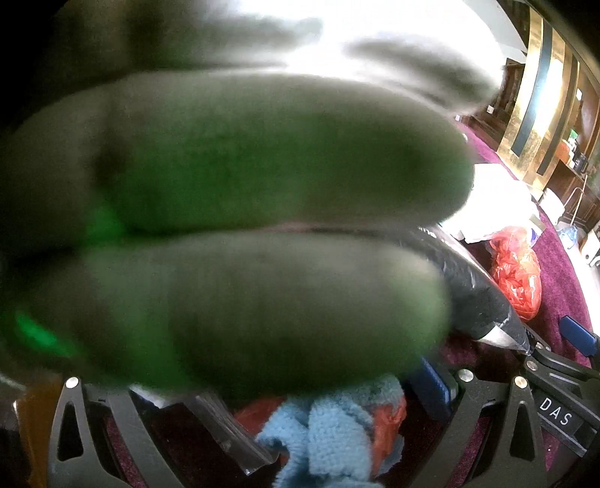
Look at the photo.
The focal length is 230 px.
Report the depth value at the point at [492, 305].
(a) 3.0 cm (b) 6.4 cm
(b) 6.4 cm

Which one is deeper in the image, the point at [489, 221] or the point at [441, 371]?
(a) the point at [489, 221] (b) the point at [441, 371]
(a) the point at [489, 221]

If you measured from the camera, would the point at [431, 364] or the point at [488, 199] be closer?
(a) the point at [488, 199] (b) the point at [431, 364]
(b) the point at [431, 364]

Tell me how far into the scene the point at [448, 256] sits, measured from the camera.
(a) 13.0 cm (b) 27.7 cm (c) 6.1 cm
(c) 6.1 cm

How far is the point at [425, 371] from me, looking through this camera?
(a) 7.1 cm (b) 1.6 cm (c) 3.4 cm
(a) 7.1 cm

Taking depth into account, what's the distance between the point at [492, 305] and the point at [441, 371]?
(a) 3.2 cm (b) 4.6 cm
(a) 3.2 cm

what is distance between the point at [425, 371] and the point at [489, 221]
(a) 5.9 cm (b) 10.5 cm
(b) 10.5 cm

